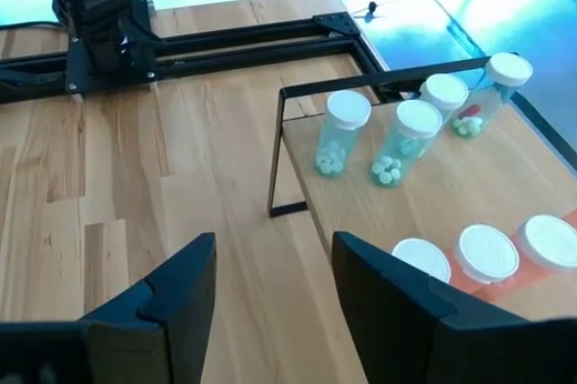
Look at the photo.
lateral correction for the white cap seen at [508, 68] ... right
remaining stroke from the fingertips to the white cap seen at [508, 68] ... 168 millimeters
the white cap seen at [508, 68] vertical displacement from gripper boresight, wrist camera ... up 45 millimeters
